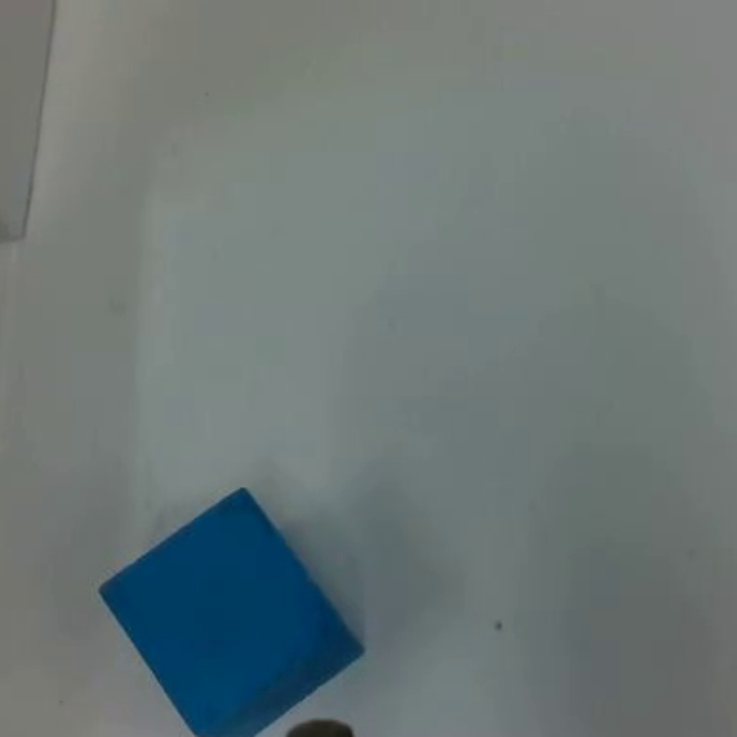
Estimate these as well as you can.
Teleop here, how wide is the blue block at [233, 638] so I can set the jaws? Answer: about 1.9 in
Depth of the blue block at [233, 638] from the viewer? Answer: about 12.0 in
